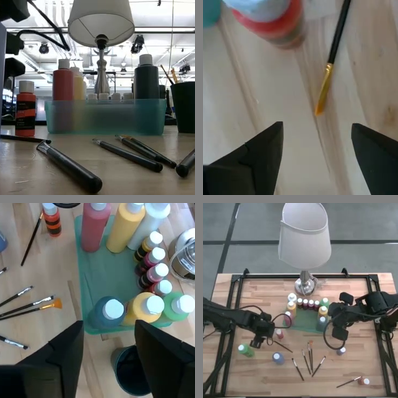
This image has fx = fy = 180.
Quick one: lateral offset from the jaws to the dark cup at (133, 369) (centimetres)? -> Right by 6.5 cm
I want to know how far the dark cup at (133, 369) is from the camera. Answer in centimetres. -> 36.8 cm
